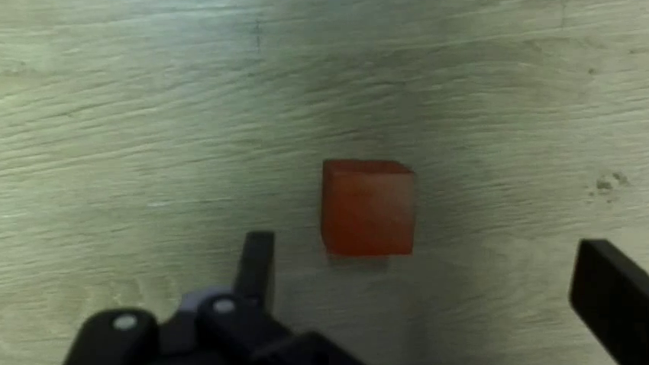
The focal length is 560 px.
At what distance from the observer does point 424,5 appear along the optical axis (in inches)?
11.50

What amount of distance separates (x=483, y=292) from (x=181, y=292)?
0.171m

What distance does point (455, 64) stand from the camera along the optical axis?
0.300 meters

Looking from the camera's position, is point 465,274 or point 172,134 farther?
point 465,274

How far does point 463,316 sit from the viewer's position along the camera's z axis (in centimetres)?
32.5

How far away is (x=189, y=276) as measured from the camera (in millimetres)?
300

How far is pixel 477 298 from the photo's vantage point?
32.5cm

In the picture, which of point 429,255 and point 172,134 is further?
point 429,255

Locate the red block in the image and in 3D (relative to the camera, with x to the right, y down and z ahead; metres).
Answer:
(368, 211), at (0.021, 0.014, 0.265)

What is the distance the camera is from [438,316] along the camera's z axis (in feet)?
1.062

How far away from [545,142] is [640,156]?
0.058 metres

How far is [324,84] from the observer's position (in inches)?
11.51

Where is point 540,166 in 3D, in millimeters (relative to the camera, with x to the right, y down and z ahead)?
(120, -8, 316)

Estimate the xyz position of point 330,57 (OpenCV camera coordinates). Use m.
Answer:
(0.003, -0.064, 0.290)

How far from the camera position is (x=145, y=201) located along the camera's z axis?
291mm

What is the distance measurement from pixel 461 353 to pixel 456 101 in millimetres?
147

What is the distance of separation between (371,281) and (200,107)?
13.3 centimetres
